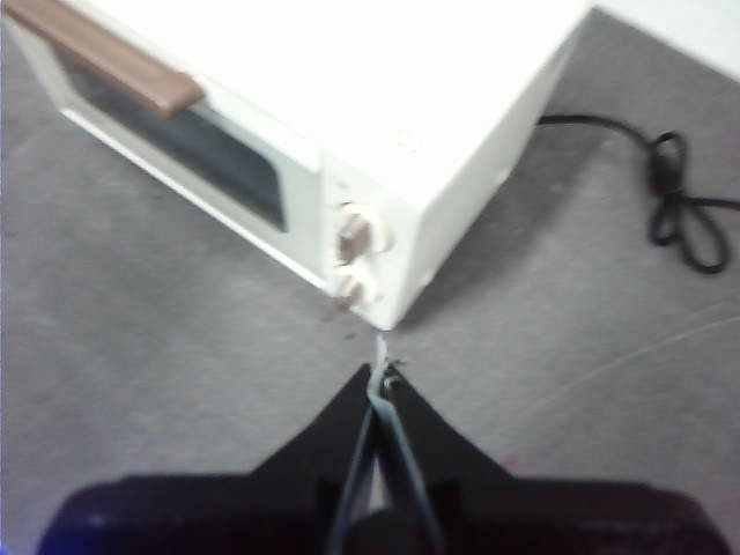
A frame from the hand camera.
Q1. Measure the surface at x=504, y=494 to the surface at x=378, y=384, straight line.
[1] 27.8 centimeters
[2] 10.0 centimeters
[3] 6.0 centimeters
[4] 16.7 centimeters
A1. 3

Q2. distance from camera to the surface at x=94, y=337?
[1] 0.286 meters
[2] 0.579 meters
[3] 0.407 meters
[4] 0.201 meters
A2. 3

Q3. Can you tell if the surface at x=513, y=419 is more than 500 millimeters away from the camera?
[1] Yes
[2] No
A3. 2

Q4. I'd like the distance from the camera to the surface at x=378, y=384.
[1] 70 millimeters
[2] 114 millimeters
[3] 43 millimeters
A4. 2

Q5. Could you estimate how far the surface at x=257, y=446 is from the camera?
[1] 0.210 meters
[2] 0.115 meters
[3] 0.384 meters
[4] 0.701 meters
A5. 3

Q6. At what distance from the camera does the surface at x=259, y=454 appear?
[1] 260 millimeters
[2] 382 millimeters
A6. 2

